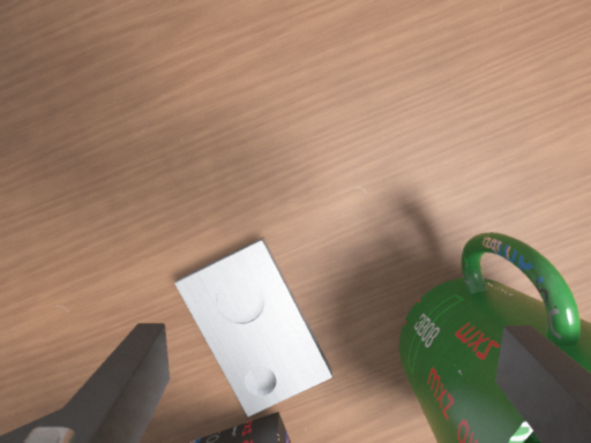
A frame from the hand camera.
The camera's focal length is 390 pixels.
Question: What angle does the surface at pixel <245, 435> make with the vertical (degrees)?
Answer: 0

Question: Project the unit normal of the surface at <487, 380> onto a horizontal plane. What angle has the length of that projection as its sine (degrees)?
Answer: 88

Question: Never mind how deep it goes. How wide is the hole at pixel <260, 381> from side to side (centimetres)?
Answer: 2.0

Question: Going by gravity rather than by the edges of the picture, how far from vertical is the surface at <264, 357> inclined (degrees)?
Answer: 90

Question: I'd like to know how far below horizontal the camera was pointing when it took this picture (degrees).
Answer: 83

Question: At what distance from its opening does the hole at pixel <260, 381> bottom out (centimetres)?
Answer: 0.8

